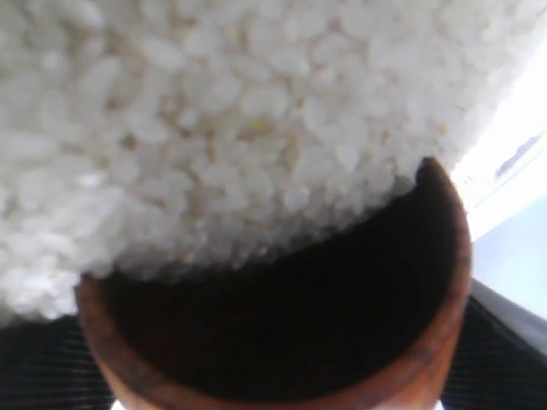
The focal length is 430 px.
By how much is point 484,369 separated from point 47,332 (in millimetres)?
81

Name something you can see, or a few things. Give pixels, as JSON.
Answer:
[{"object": "wooden cup", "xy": [283, 397]}]

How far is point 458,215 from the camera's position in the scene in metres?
0.084

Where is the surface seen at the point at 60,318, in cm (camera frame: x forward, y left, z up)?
(8.1, 4.0, -2.1)

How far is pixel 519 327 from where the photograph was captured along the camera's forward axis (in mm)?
78

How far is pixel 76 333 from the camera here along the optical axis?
8.3cm

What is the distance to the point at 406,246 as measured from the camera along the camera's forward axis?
10.1cm

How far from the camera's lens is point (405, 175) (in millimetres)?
97

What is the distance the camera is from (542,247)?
1.717ft

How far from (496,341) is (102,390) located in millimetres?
79

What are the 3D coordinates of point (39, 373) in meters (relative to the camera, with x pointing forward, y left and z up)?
(0.074, 0.040, -0.028)

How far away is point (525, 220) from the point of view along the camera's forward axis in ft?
1.789

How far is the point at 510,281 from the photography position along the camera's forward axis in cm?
54.2
